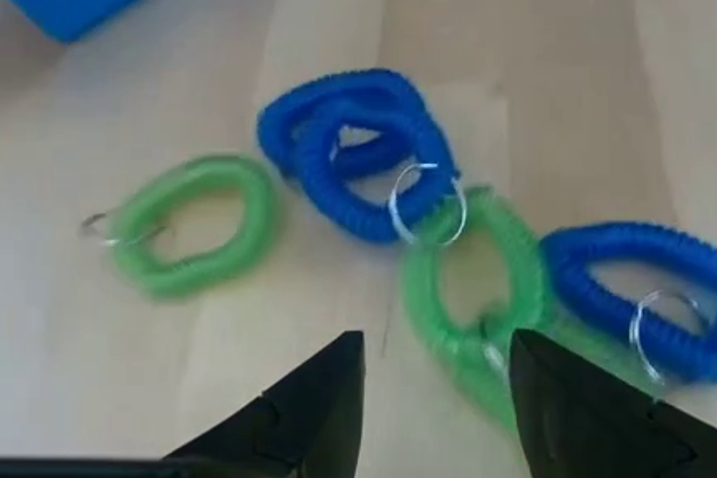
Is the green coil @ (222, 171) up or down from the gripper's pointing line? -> The gripper should go up.
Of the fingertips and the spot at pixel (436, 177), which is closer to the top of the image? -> The spot at pixel (436, 177) is nearer the top of the image than the fingertips.
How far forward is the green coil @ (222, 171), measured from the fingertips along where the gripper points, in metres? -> About 0.084 metres.
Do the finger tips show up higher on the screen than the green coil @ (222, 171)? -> No.
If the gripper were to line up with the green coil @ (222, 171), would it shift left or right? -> Pretty sure it's left.
